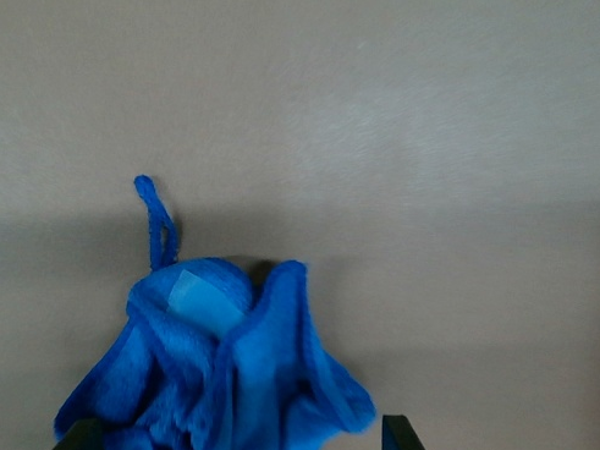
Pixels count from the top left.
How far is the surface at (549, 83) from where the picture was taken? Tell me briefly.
22 cm, roughly.

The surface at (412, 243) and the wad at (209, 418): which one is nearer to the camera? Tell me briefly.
I'd say the wad at (209, 418).

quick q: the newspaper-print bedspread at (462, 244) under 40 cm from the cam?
I can't tell, because I don't see any newspaper-print bedspread.

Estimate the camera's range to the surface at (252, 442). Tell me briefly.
19 cm from the camera.

